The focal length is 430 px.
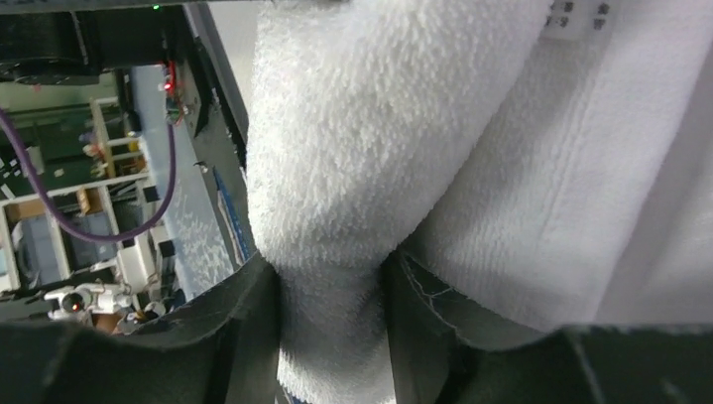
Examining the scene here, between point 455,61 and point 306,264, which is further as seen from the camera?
point 306,264

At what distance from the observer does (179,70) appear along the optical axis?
1.222 feet

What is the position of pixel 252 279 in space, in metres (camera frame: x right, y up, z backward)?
(-0.025, -0.018, -0.102)

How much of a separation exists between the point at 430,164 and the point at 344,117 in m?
0.023

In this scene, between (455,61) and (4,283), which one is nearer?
(455,61)

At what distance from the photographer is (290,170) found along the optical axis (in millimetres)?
105

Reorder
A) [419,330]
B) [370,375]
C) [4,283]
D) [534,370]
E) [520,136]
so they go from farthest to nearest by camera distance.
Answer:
[4,283]
[370,375]
[520,136]
[419,330]
[534,370]

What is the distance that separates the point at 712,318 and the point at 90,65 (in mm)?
400

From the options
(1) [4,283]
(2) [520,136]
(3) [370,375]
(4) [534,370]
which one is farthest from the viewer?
(1) [4,283]

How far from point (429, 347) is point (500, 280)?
55mm

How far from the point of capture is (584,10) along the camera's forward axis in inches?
3.44

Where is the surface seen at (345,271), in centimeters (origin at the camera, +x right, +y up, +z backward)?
(-0.3, -1.9, -11.8)

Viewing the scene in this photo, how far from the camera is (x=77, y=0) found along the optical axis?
0.077 meters

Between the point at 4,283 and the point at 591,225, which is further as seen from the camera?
the point at 4,283

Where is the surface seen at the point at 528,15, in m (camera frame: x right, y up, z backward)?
(0.034, 0.037, -0.085)

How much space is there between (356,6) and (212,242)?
1.342 feet

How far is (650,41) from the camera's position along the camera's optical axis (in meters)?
0.081

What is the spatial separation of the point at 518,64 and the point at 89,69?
35.6 cm

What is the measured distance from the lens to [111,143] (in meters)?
3.555

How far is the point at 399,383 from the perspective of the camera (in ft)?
0.353

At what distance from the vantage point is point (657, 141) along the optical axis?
0.277 feet

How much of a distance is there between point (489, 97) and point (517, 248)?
0.041 m

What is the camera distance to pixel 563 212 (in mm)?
102
